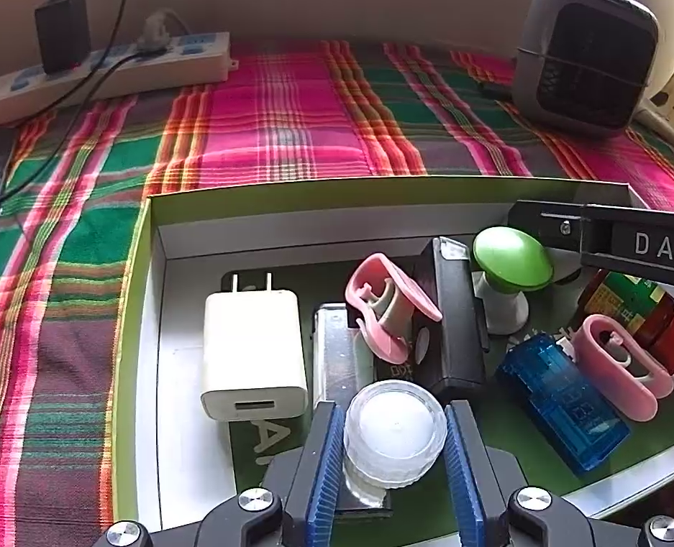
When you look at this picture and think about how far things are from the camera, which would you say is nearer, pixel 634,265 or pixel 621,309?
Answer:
pixel 634,265
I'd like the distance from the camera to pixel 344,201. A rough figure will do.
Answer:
approx. 183 millimetres
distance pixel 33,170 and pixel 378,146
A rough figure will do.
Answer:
approx. 231 millimetres
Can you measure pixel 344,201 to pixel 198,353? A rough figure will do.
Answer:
approx. 84 millimetres
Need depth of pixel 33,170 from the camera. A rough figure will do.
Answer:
approx. 240 millimetres
